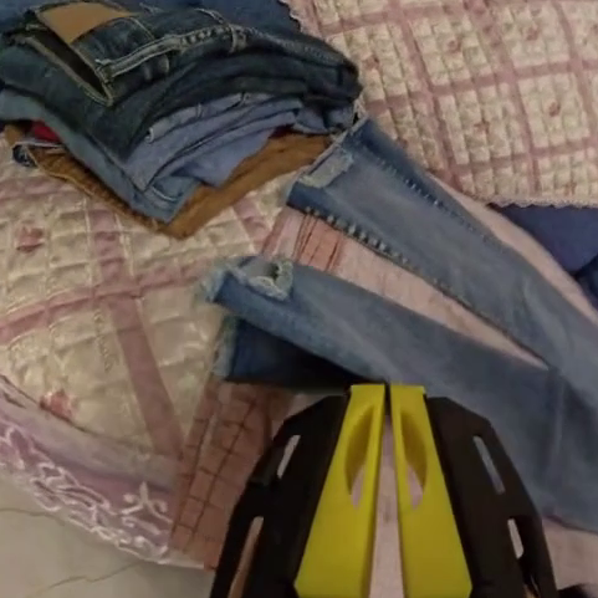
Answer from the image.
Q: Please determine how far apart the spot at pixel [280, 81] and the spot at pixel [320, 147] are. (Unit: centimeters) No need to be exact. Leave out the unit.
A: 23
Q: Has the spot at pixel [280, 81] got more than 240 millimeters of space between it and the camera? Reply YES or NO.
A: YES
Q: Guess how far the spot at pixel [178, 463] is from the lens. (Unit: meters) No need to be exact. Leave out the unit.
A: 0.29
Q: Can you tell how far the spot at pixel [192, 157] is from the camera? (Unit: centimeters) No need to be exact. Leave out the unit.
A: 46
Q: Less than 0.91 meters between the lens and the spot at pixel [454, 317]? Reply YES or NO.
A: YES
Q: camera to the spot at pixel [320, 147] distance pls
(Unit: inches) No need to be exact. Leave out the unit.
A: 29
